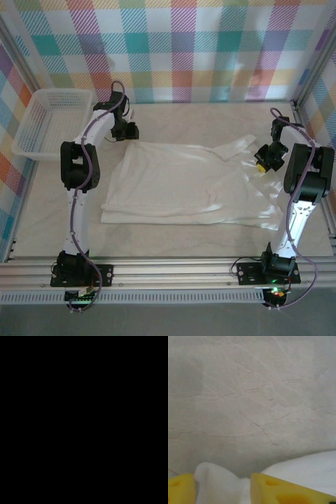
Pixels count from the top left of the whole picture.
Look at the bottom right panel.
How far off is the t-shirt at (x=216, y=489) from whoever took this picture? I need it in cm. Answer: About 11.2 centimetres.
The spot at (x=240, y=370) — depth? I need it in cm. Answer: The camera is 11.3 centimetres from the spot at (x=240, y=370).
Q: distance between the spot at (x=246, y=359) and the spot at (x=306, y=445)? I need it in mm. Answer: I'd say 72 millimetres.
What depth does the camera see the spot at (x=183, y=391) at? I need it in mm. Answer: It's 104 millimetres away.
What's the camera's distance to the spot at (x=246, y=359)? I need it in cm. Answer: The depth is 11.3 centimetres.
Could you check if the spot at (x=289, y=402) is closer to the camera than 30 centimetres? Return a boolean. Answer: true
